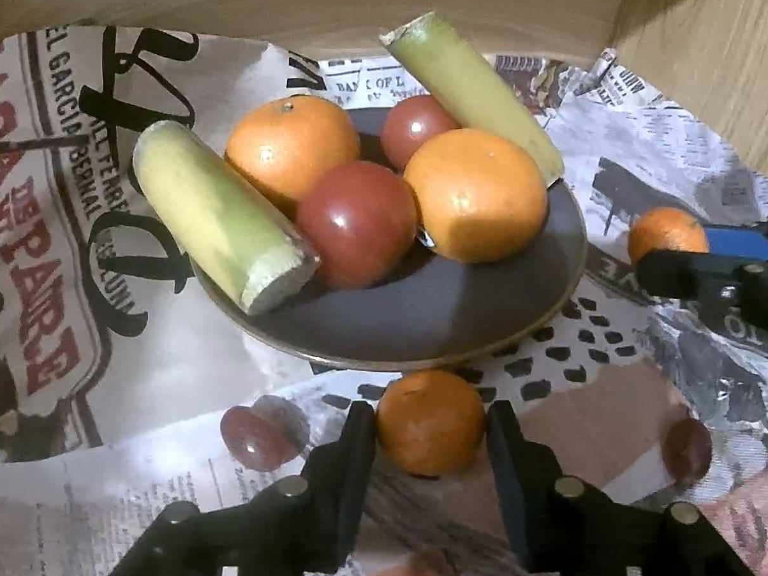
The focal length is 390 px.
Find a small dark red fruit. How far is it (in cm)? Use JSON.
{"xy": [356, 216], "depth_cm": 13.1}
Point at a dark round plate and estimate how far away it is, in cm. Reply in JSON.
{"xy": [441, 311], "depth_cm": 15.7}
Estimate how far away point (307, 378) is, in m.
0.141
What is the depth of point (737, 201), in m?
0.273
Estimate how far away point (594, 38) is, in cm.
33.9
